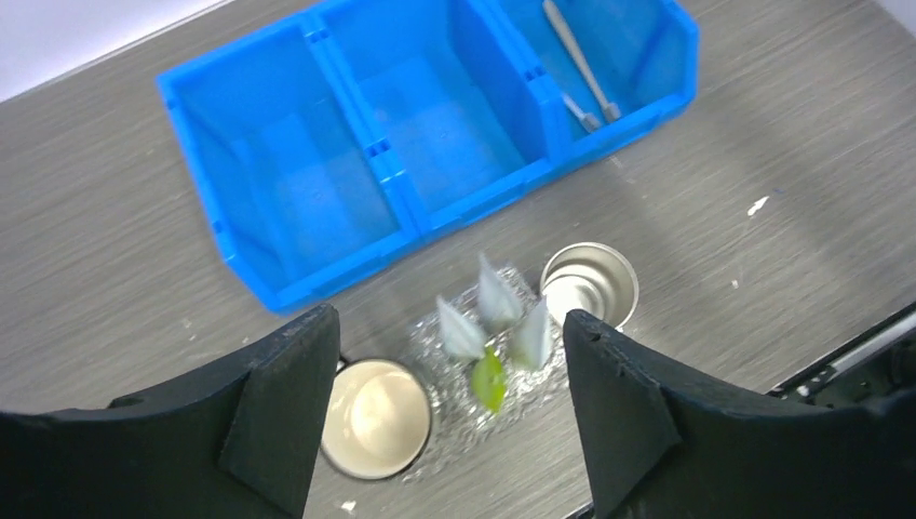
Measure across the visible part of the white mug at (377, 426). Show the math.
Actual size ≈ 8.4 cm
Edges: (367, 479), (390, 361)
Size in the image = √((390 − 367)² + (479 − 361)²) = 120 px
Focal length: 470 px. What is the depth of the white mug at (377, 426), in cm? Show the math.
Depth = focal length × actual size ÷ size in the image = 470 × 8.4 ÷ 120 = 32.9 cm
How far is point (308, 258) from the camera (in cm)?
48.7
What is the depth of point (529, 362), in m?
0.303
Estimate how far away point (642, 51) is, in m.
0.479
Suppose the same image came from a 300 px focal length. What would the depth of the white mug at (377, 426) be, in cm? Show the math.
Depth = focal length × actual size ÷ size in the image = 300 × 8.4 ÷ 120 = 21.0 cm
